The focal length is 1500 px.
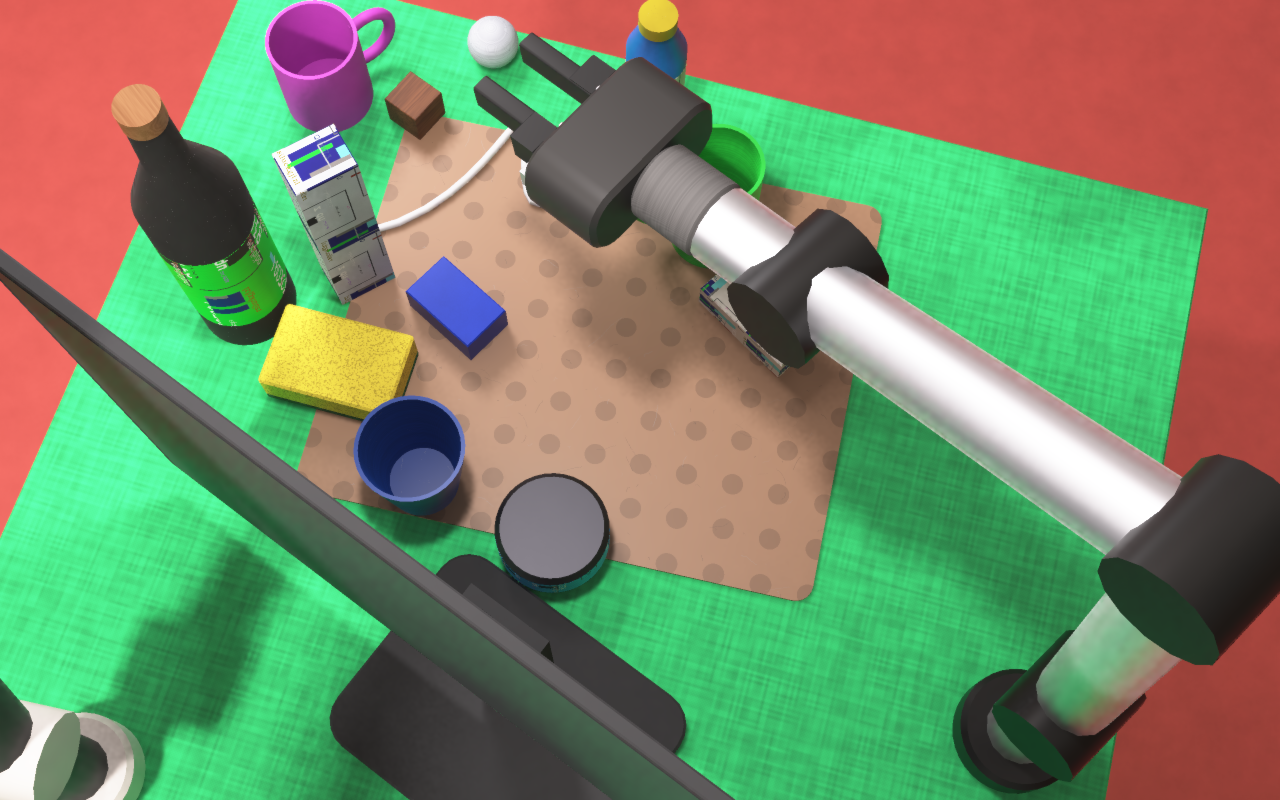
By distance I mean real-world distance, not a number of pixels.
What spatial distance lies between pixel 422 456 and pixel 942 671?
0.423 m

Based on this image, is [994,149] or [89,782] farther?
[994,149]

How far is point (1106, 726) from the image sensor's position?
925 mm

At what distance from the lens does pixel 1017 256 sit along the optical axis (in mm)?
1222

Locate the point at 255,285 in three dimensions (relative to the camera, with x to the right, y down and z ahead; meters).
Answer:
(-0.283, -0.084, 1.103)

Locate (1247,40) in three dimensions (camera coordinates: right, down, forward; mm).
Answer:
(910, -539, 2244)

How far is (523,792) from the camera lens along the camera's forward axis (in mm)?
1063

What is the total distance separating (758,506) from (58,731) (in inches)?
20.32

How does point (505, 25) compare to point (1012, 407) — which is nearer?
point (1012, 407)

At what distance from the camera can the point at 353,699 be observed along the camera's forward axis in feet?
3.554

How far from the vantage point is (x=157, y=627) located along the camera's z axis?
1108mm

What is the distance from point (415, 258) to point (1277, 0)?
1637mm

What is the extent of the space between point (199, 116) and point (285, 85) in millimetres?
105

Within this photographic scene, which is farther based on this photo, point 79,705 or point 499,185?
point 499,185

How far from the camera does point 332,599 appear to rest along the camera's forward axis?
3.666 ft

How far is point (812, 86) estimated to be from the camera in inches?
86.80

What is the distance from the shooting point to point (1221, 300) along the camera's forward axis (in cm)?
210.1
